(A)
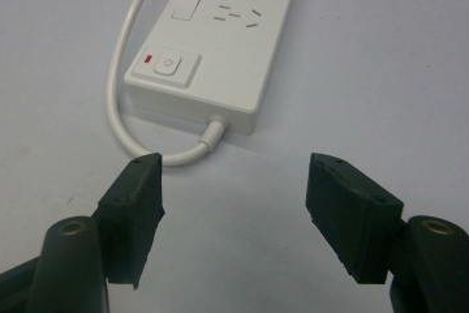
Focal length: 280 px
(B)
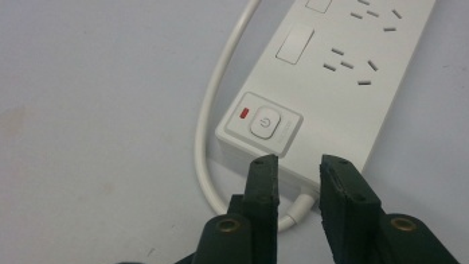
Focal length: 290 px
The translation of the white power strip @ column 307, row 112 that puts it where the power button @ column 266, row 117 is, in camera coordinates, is 0.9 in to the left, 0.1 in down and 0.1 in back.
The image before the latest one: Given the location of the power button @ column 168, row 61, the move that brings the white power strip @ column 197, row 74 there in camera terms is 0.7 in to the left, 0.3 in up and 0.1 in forward.
